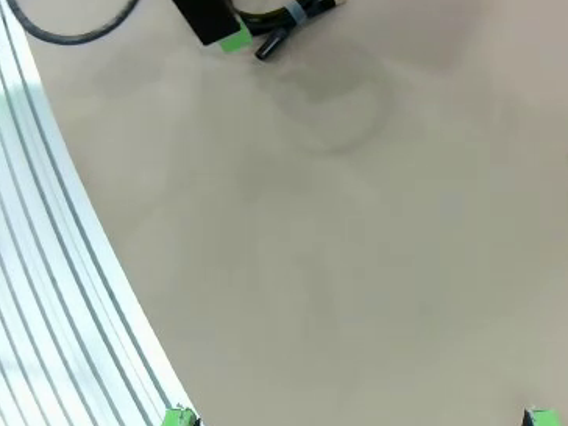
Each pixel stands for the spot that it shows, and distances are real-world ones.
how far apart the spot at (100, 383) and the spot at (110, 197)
9.3 inches
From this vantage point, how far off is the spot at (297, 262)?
16.9 inches
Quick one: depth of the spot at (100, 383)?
23.2 inches
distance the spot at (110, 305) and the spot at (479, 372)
15.9 inches
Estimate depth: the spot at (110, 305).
23.9 inches
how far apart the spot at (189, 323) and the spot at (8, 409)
13.7 inches
